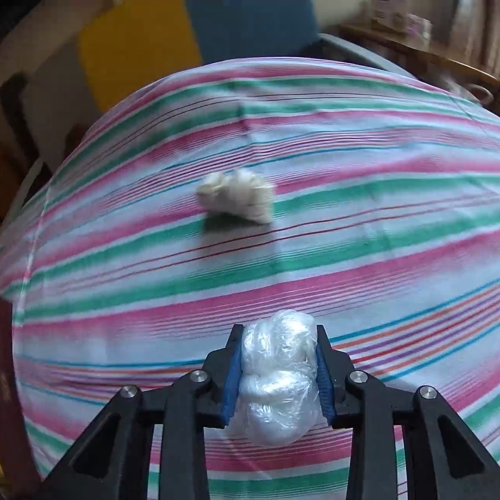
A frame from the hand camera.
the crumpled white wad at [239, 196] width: 3.1 centimetres
